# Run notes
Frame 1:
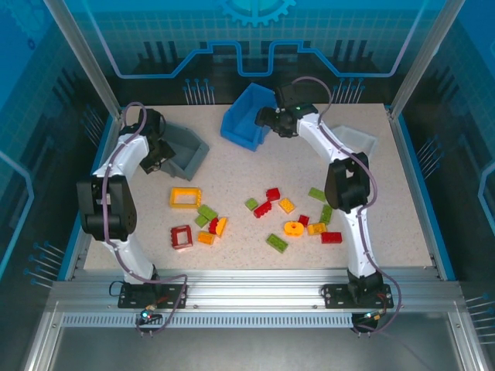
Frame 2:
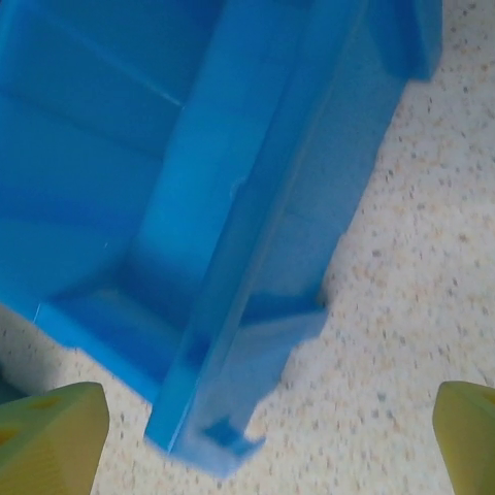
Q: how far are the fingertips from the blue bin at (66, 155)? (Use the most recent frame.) 17.1 centimetres
